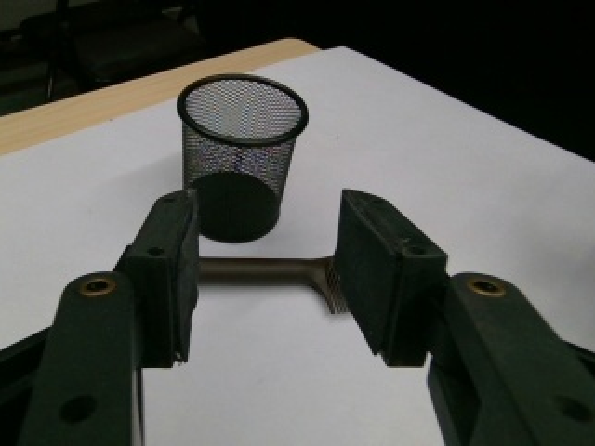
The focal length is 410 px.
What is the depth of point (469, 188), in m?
0.40
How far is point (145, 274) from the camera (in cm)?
7.6
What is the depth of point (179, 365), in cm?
24.7
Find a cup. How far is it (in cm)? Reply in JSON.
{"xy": [244, 116], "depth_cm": 32.6}
